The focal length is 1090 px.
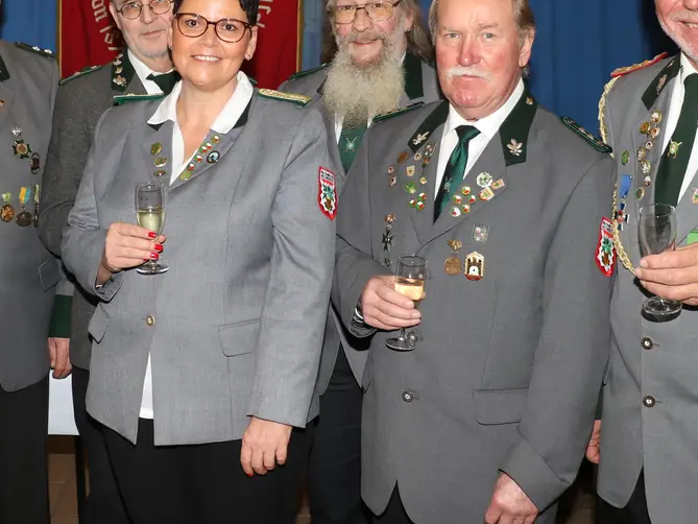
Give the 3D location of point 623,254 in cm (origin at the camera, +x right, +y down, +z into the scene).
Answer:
(55, -2, 231)

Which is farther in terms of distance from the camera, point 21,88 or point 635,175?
point 21,88

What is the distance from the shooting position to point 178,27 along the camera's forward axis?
2428mm

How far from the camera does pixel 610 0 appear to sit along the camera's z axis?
18.9ft

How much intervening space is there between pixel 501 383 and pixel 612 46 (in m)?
3.86

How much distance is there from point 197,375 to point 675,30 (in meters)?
1.24

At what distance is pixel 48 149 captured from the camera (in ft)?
10.7

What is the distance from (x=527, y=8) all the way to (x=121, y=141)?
987mm

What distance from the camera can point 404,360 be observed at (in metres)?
2.43

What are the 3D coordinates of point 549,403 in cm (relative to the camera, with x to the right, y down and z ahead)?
(40, 28, 229)

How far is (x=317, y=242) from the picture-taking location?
7.93ft

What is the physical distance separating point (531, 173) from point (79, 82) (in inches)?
62.7

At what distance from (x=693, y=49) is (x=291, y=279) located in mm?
957

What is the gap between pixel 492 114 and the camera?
2418 millimetres

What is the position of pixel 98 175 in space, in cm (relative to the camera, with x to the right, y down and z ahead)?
(-61, -21, 259)

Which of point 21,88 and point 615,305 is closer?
point 615,305

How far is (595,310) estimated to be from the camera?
230cm

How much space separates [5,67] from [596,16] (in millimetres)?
3443

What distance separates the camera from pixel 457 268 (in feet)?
7.76

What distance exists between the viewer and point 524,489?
2291 mm
